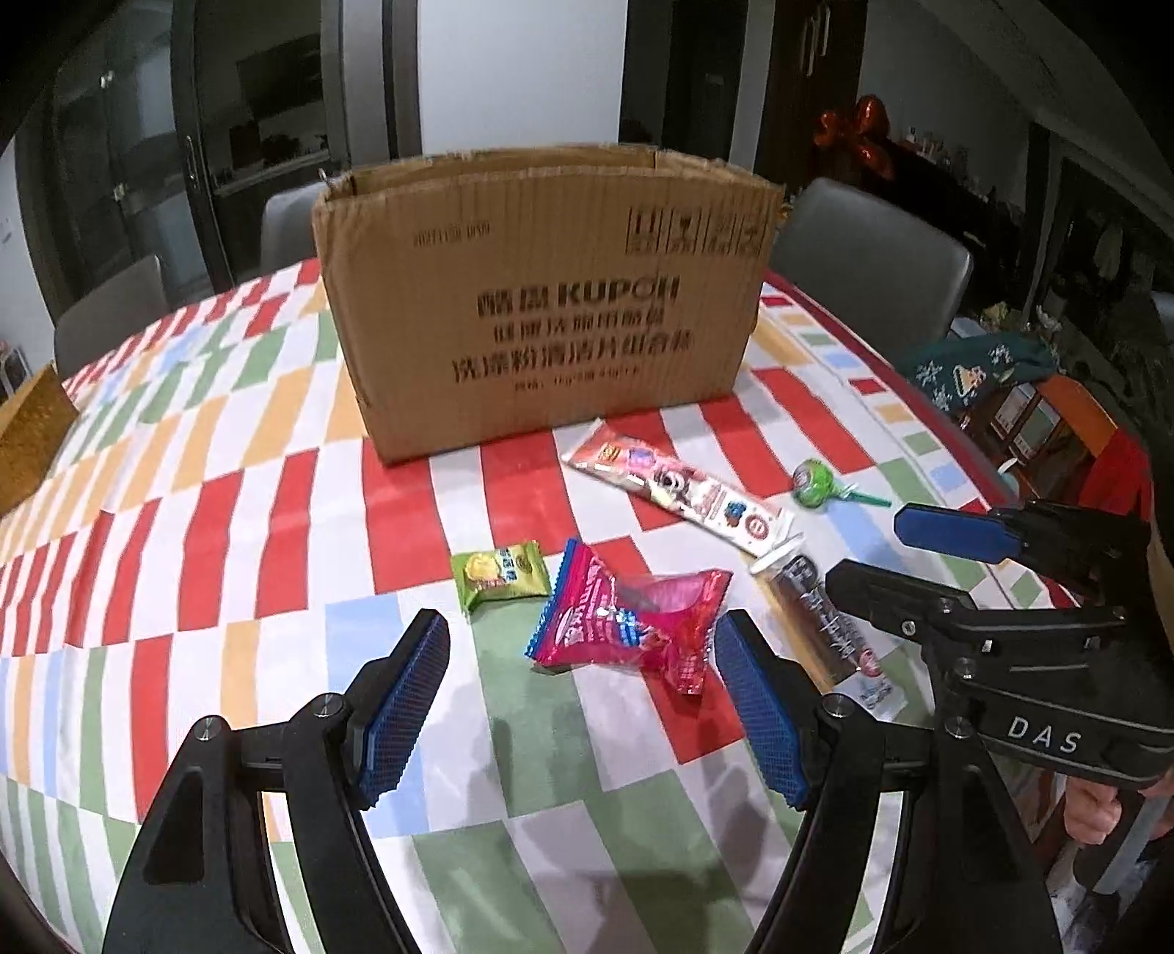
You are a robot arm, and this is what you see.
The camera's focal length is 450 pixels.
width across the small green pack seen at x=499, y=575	2.3 cm.
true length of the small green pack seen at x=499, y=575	4.1 cm.
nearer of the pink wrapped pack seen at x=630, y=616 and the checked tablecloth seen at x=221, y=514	The pink wrapped pack.
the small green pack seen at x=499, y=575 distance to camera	18.9 cm.
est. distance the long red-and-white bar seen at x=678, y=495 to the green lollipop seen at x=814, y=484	7.9 cm.
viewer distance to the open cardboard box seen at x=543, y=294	19.5 cm.
